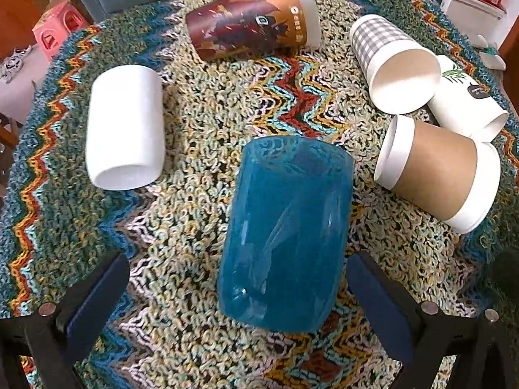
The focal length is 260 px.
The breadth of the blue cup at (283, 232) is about 6.6 cm.
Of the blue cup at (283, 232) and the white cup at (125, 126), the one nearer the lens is the blue cup.
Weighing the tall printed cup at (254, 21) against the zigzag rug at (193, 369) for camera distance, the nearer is the zigzag rug.
